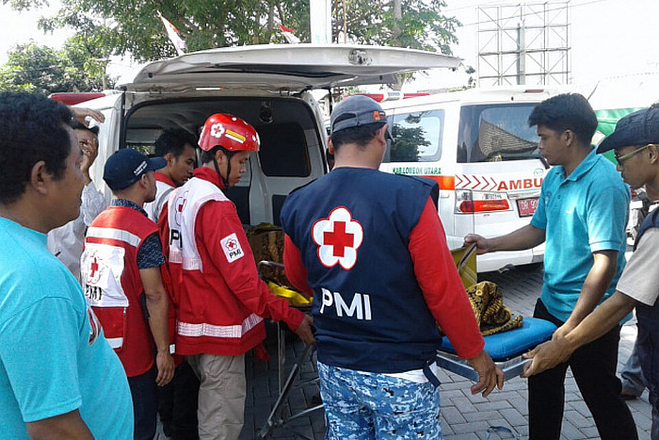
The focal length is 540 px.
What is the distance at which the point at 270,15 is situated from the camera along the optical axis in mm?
11219

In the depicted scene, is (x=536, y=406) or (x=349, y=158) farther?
(x=536, y=406)

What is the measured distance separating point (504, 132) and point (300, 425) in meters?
3.96

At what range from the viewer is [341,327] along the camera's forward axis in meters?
1.99

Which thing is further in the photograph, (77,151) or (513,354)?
(513,354)

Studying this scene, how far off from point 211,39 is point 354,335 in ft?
32.3

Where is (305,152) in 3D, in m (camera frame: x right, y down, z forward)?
(-0.22, -0.61, 4.92)

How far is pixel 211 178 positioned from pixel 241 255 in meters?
0.47

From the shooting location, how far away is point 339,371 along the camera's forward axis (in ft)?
6.59

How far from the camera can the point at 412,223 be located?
1.78 meters

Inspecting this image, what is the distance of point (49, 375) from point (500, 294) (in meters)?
1.91

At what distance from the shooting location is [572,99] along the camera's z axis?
246 centimetres

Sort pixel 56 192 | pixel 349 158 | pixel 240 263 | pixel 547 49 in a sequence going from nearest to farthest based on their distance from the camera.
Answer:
1. pixel 56 192
2. pixel 349 158
3. pixel 240 263
4. pixel 547 49

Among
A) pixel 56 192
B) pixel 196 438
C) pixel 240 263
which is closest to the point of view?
pixel 56 192

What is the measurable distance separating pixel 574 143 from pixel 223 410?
2143 millimetres

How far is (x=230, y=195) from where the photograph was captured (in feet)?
18.2

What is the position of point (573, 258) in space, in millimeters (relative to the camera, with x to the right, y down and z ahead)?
(1124, 177, 2480)

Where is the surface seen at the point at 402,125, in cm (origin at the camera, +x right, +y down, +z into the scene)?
(99, -128, 726)

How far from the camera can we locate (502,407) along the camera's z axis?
3.80 metres

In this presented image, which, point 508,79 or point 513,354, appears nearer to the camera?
point 513,354

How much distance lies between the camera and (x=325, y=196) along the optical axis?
1.94m

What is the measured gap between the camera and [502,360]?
2141 millimetres

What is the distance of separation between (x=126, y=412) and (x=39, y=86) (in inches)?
1197
